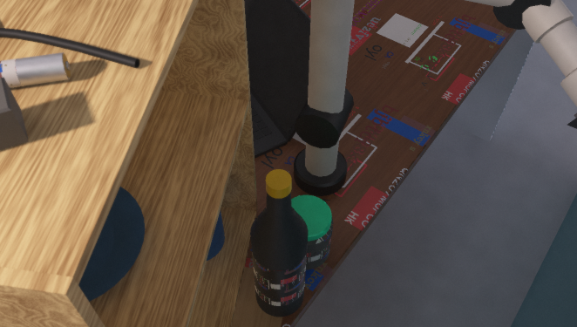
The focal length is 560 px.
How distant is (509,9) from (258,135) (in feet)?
1.629

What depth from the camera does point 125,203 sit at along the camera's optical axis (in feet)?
2.056

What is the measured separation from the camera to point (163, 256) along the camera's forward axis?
0.602 meters

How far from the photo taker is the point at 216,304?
852 millimetres

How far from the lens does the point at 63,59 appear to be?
373 mm

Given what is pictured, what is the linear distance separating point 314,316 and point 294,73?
2.753ft

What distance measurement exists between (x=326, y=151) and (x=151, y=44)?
54.4 cm

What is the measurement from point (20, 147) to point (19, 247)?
7.3 cm

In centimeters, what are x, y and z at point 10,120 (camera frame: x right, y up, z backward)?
(-16.5, 2.5, -33.2)

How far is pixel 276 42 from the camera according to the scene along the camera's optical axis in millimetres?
1084

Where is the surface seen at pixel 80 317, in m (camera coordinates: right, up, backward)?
(-0.116, -0.086, -0.309)

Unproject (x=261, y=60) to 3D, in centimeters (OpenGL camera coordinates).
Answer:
(-5.3, 20.6, -111.5)

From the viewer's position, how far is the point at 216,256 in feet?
2.966

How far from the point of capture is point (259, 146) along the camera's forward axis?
41.28 inches

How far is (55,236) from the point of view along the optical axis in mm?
307

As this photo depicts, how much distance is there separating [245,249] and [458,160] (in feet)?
4.194

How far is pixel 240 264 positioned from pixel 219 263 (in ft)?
0.111

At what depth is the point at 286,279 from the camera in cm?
75.5
